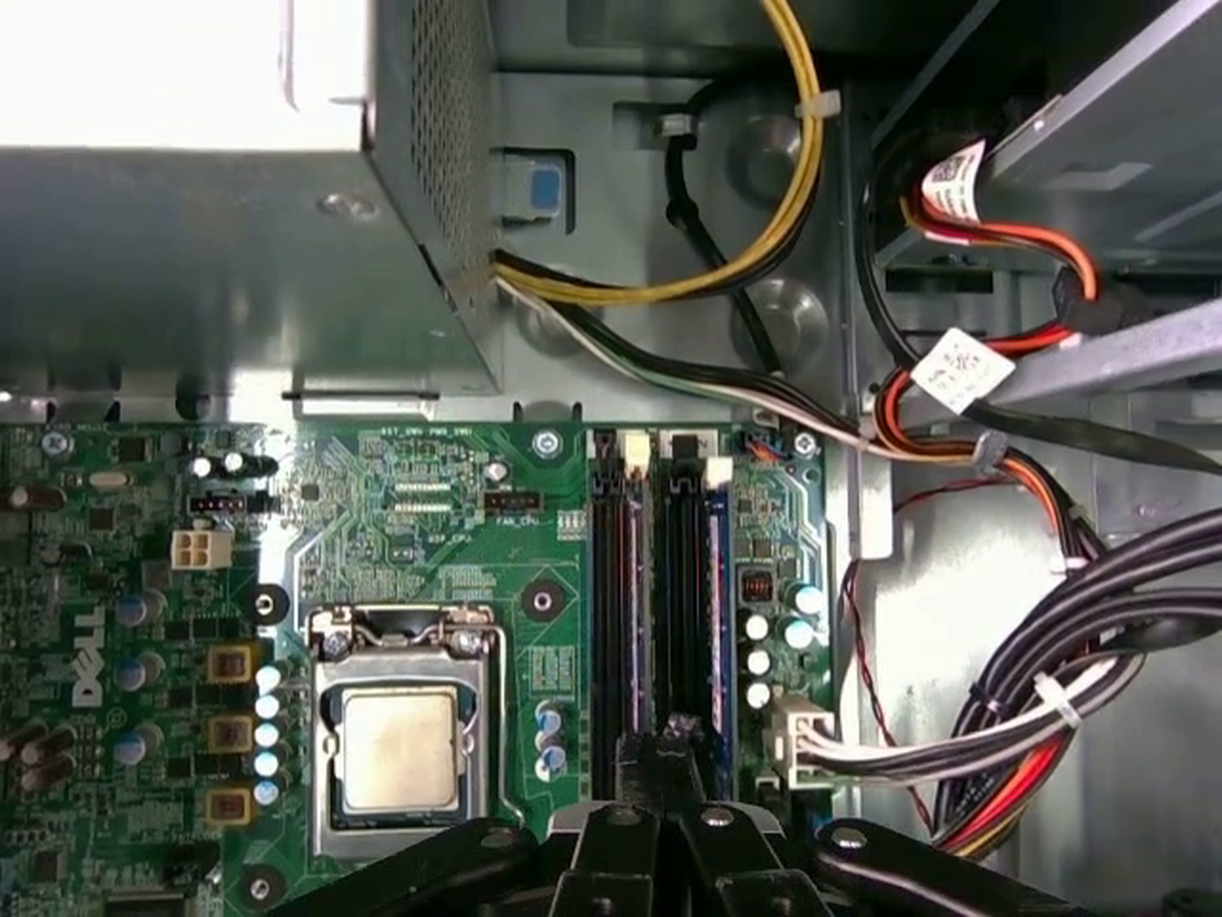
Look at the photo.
Q1. The square metal processor socket at <401, 736>: how wide? Report lengths in centimetres. Tell me briefly.
A1. Maybe 3.0 cm.

Q2. For this image, determine the depth of the square metal processor socket at <401, 736>. Report lengths in centimetres. Tell me briefly.
A2. 19.8 cm from the camera.

